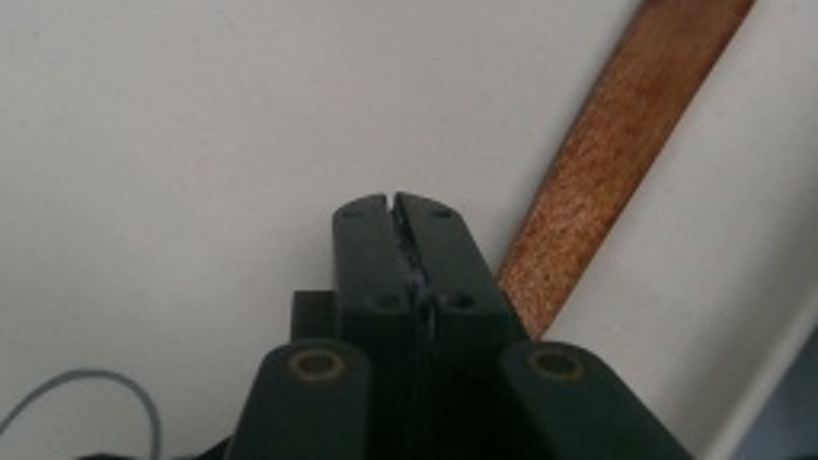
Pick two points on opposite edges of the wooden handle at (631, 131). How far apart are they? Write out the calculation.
Real size ≈ 1.4 cm
Opposite edges: (585, 102), (658, 148)
Size in pixels = √((658 - 585)² + (148 - 102)²) = 86 px
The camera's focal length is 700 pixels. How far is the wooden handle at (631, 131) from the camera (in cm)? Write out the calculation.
Depth = focal length · real size / size in pixels = 700 · 1.4 / 86 = 11.4 cm
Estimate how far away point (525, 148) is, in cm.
12.1
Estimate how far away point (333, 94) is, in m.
0.127
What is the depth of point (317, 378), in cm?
6.7
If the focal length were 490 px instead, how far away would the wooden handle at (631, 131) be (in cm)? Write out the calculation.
Depth = focal length · real size / size in pixels = 490 · 1.4 / 86 = 8.0 cm
